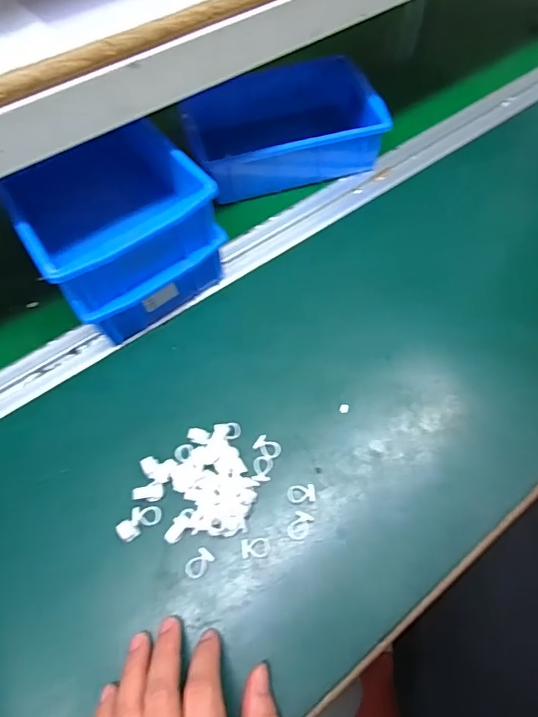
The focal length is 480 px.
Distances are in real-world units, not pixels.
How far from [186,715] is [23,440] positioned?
0.242m

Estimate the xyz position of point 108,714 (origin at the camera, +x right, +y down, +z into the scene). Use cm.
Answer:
(-9.1, 20.2, 31.5)

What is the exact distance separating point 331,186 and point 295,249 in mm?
99

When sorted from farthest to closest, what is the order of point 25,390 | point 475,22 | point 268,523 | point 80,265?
point 475,22 > point 25,390 > point 268,523 > point 80,265

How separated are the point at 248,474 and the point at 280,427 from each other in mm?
43

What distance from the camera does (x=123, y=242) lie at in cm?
34.4

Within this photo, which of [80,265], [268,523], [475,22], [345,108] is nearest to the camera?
[80,265]

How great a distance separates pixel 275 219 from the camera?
0.491 meters

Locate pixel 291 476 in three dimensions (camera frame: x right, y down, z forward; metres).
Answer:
(0.018, 0.086, 0.377)

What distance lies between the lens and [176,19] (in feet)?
0.888

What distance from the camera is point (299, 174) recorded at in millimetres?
478

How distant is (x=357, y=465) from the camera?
1.253 feet

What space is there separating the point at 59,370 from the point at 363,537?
0.287 meters

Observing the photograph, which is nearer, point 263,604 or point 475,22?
point 263,604

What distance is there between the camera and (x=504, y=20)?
691 mm

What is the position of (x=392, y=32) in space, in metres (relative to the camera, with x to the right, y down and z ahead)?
(0.218, -0.576, 0.774)

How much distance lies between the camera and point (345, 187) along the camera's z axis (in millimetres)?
509

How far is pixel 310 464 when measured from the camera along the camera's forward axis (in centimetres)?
38.0

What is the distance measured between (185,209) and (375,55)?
67.2 cm

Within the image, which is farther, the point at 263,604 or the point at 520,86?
the point at 520,86

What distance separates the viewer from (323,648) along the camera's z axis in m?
0.353

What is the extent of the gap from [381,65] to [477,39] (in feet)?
0.541

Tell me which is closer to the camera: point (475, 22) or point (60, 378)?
point (60, 378)
